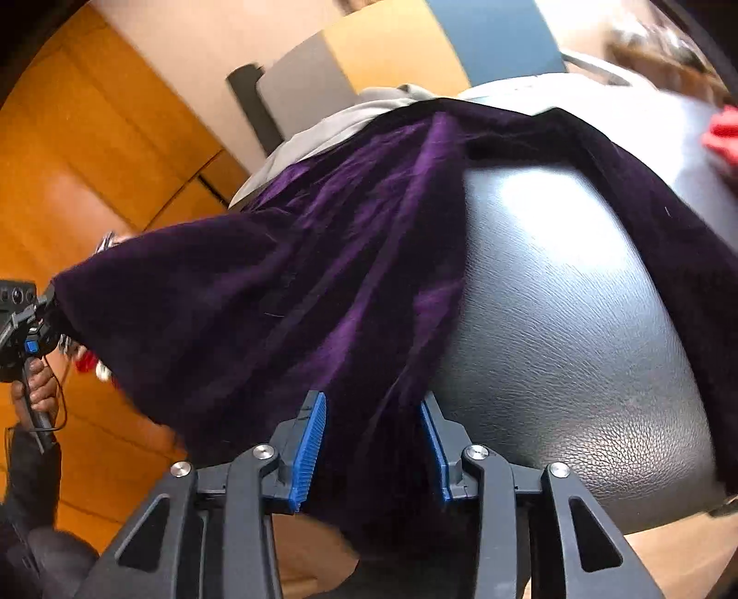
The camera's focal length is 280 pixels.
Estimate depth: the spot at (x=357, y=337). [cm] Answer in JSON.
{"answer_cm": 16.0}
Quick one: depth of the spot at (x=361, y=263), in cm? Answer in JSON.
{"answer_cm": 19.5}
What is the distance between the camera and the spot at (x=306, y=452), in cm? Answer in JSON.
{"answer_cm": 8.1}
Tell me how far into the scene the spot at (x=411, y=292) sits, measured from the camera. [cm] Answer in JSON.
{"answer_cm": 16.7}
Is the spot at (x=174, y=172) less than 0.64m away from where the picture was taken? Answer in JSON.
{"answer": false}
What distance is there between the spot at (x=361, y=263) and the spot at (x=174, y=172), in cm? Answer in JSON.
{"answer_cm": 142.3}
